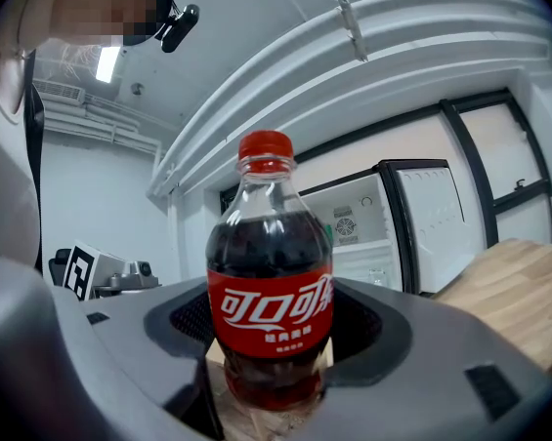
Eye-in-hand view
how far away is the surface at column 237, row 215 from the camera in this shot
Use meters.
0.075 m.
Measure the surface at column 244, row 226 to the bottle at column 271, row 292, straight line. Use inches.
1.3 in.
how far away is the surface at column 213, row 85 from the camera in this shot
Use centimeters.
156.9 cm.
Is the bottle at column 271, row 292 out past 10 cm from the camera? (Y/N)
N.
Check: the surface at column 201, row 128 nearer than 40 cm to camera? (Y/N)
N.
